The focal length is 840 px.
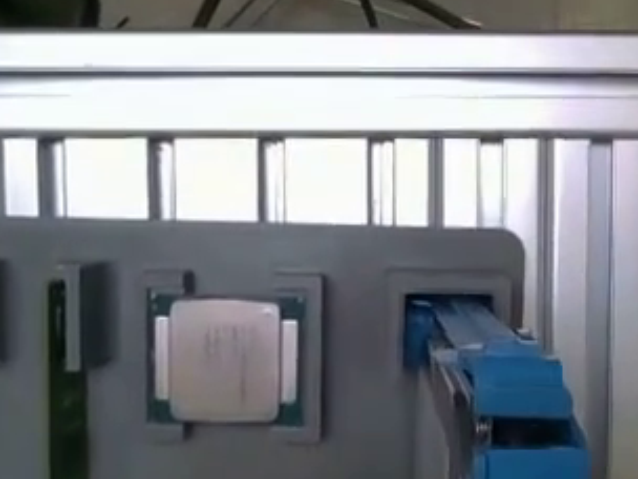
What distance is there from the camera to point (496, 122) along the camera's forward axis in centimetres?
29.7

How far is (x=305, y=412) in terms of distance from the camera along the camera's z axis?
0.29m

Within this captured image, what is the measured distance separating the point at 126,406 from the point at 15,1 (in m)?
0.97

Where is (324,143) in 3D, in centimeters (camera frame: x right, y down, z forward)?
(0.3, -3.4, 30.3)

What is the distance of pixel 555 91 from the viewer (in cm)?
29.7

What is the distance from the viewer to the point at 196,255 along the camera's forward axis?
0.986ft

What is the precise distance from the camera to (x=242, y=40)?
30.5 centimetres

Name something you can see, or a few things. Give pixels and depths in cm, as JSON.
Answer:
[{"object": "small square silver chip", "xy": [221, 362], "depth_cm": 28.9}, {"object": "green memory stick", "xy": [66, 433], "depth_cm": 29.3}]

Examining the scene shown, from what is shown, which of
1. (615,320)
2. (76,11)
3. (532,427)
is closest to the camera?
(532,427)

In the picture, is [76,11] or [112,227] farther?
[76,11]

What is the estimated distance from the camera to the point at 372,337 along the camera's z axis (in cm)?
29.3

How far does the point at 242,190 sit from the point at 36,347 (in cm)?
9.0

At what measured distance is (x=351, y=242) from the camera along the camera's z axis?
0.30 m

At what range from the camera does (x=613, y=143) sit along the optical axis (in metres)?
0.30

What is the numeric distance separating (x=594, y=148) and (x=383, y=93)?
80 mm

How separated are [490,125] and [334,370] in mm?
104

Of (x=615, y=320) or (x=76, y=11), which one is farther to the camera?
(x=76, y=11)

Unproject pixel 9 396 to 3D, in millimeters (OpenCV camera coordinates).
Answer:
(-109, 56, 309)
